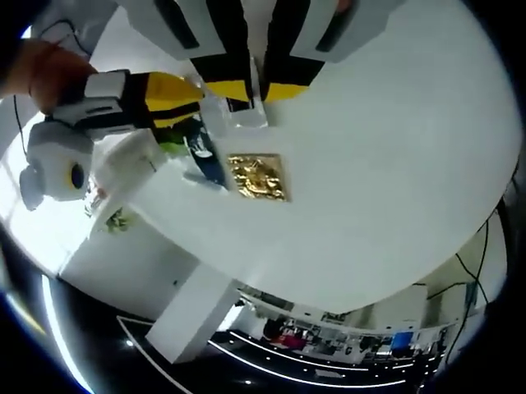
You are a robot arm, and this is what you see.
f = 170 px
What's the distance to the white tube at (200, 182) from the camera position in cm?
25.3 centimeters

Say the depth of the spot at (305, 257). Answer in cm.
27.9 centimeters

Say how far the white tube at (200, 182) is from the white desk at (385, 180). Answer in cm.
23.7 centimeters

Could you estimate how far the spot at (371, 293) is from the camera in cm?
28.4 centimeters

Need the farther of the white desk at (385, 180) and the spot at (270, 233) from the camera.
the spot at (270, 233)

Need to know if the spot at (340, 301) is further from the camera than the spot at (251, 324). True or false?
false

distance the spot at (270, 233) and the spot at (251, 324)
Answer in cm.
522.5 centimeters

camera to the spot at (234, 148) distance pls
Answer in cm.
17.7 centimeters

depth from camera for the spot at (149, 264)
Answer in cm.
225.0 centimeters

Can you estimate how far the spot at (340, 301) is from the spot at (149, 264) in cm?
291.4 centimeters

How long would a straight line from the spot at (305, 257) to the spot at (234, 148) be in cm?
22.6 centimeters

